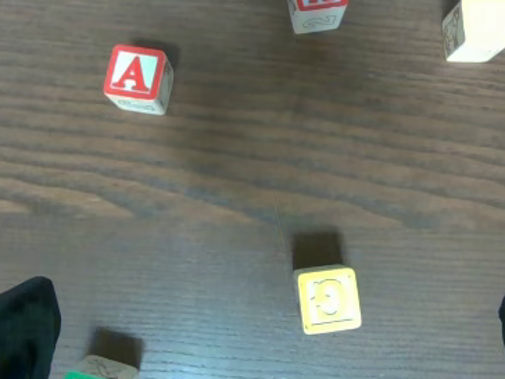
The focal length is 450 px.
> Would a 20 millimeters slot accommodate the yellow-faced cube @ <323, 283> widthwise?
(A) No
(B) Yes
(A)
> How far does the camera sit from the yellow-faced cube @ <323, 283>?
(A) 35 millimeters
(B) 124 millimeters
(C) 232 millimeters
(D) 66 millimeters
(C)
